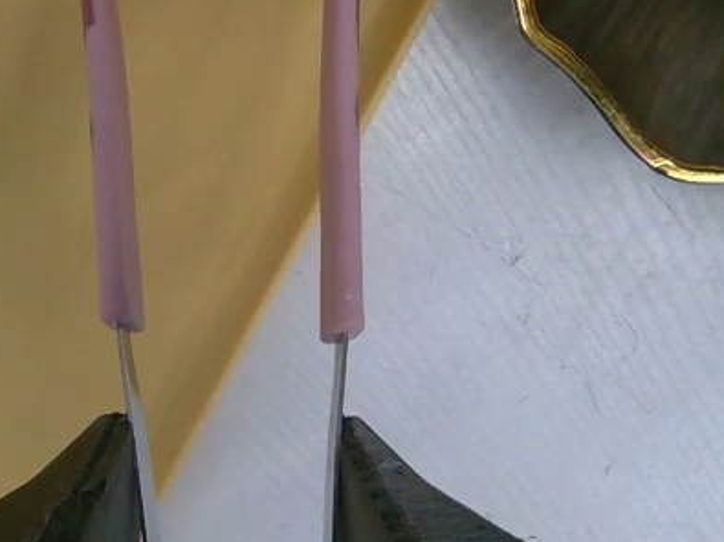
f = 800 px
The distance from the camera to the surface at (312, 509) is 0.25 m.
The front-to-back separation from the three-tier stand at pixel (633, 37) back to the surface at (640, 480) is 0.07 m.
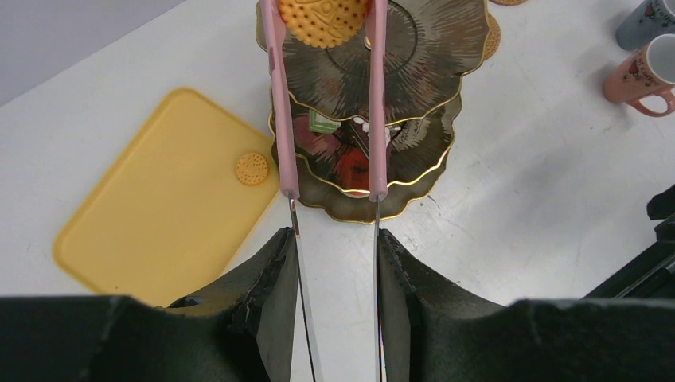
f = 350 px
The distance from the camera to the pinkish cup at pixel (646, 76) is 0.45 m.
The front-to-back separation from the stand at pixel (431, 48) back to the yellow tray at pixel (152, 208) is 0.23 m.
